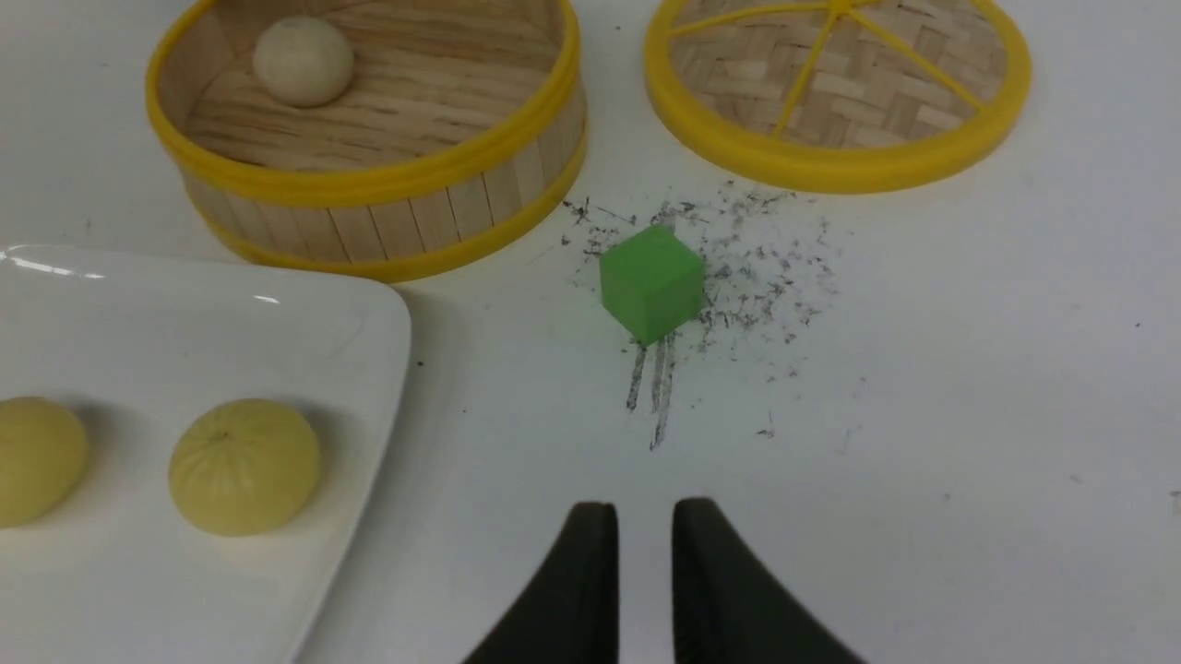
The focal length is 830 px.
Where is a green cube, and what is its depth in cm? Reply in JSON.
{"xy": [650, 268], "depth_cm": 36.6}
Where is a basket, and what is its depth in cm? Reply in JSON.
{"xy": [379, 185], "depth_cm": 36.8}
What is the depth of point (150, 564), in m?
0.320
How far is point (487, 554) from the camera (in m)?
0.322
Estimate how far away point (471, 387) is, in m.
0.372
